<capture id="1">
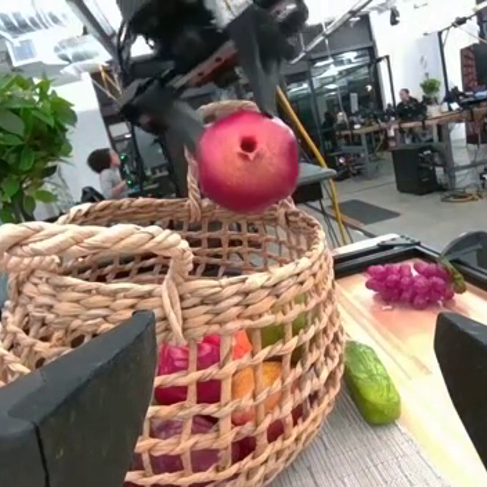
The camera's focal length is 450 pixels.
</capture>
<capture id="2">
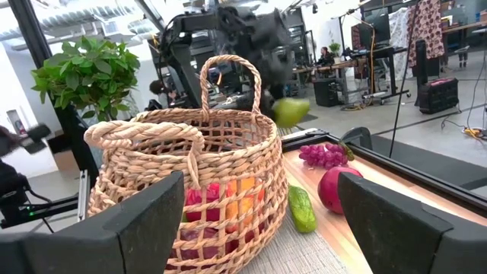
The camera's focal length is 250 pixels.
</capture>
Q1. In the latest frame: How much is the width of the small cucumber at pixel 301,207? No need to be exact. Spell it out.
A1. Four centimetres.

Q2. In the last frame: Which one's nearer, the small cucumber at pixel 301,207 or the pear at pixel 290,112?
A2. The small cucumber.

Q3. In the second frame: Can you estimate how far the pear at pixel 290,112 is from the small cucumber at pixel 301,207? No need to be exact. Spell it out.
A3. Twenty-three centimetres.

